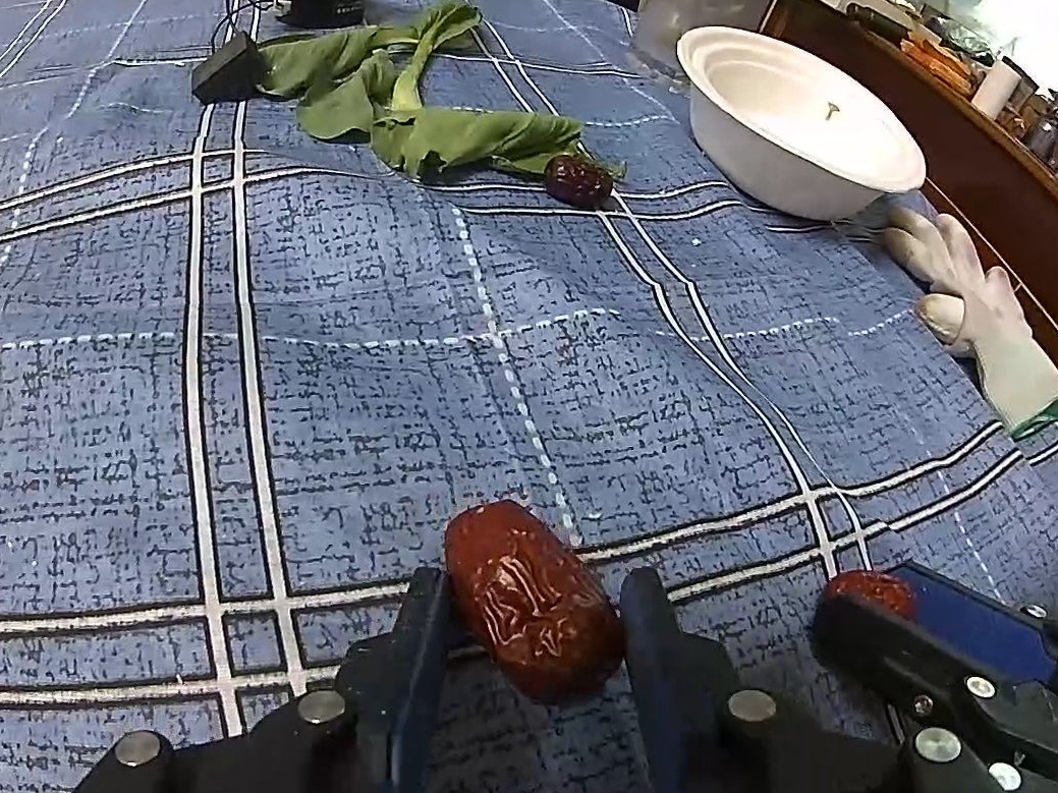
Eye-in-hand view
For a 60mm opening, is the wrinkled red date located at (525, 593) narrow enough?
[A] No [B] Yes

B

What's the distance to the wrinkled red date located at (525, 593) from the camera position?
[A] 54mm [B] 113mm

B

